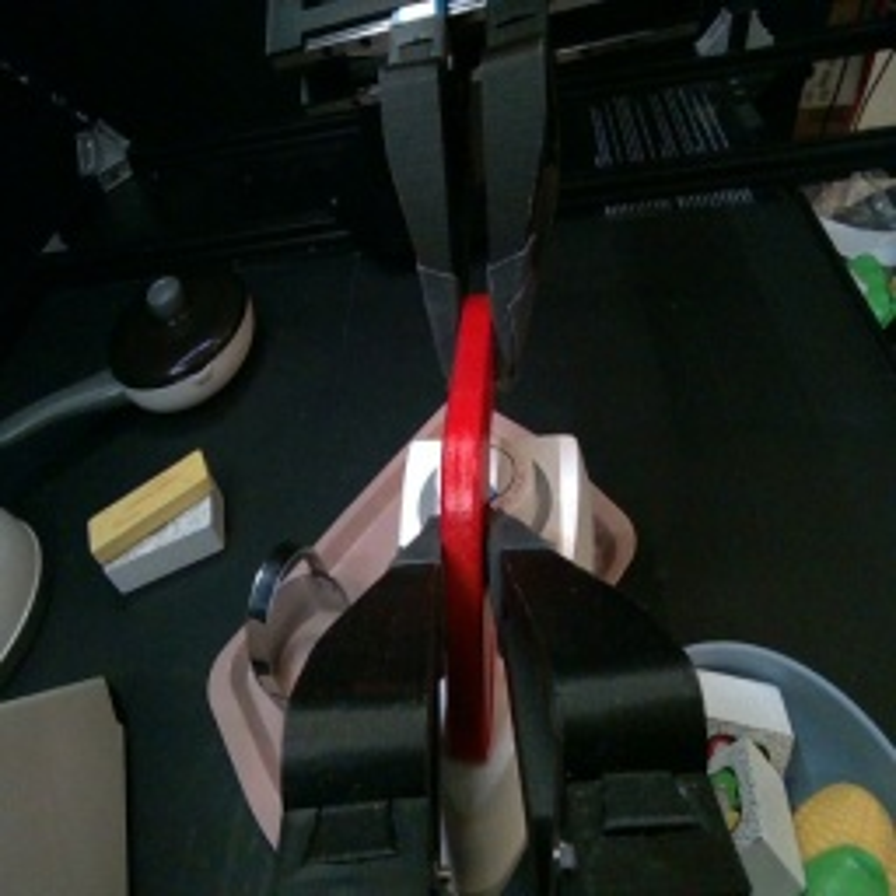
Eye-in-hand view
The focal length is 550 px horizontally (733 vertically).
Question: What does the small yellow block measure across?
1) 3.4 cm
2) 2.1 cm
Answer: 2)

